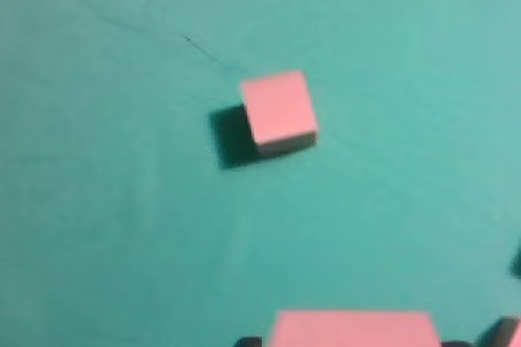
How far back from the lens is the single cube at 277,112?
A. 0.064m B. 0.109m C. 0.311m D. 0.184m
C. 0.311m
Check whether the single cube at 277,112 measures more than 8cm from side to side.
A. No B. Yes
A. No
